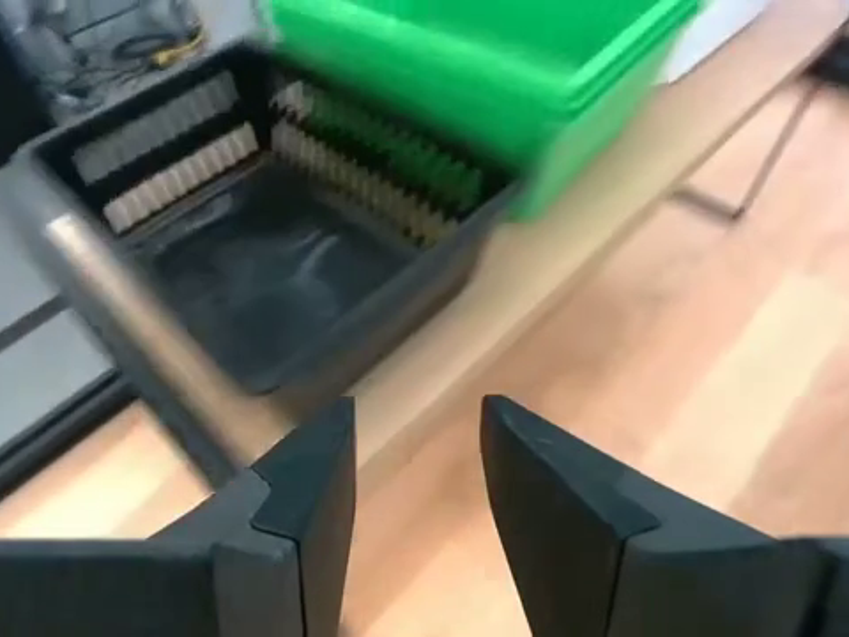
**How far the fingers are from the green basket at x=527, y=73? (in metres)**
Roughly 0.126 metres.

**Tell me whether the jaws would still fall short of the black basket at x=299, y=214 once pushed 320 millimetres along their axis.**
no

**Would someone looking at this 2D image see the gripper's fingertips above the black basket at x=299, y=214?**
No.

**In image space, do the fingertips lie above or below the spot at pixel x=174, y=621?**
The fingertips appear above the spot at pixel x=174, y=621 in the picture.

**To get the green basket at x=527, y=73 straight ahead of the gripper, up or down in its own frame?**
Go up.

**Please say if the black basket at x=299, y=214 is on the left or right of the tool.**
Left, judging by the image.

